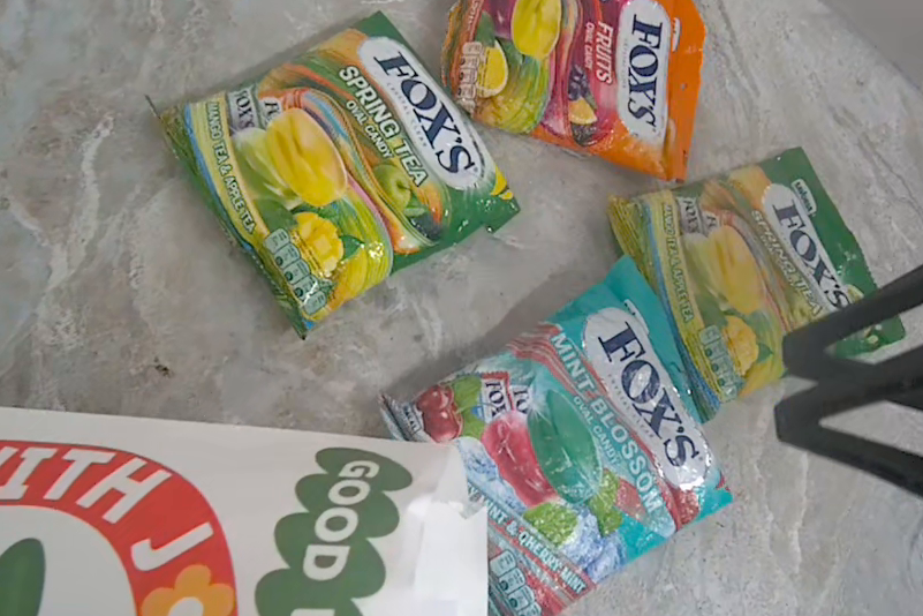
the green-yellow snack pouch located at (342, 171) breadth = 138 mm.
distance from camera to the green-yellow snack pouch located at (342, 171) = 391 mm.
